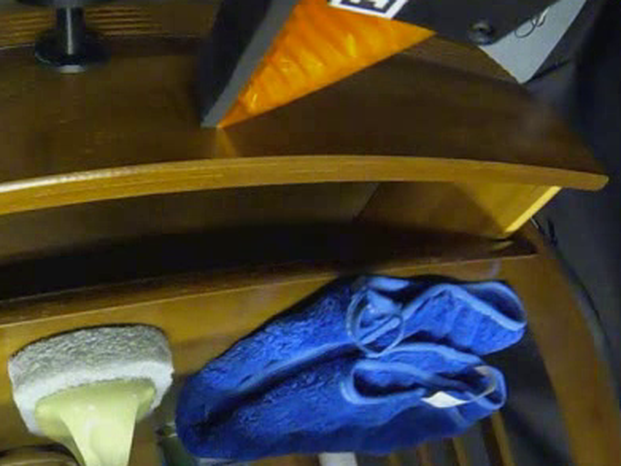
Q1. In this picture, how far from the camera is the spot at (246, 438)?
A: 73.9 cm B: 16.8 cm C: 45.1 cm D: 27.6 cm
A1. D

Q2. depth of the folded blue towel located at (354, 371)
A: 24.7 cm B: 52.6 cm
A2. A

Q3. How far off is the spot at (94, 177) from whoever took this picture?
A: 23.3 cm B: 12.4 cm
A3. B

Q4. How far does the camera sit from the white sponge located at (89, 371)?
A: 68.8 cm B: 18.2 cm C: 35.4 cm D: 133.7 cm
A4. B

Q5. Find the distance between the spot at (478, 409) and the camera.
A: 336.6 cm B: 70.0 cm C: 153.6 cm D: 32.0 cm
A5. D

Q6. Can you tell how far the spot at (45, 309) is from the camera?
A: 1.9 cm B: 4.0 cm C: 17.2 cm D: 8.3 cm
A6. C

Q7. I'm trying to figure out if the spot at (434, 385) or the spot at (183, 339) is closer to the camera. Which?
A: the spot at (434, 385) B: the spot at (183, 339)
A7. B

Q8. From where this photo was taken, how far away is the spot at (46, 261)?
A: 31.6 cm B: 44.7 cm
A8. A

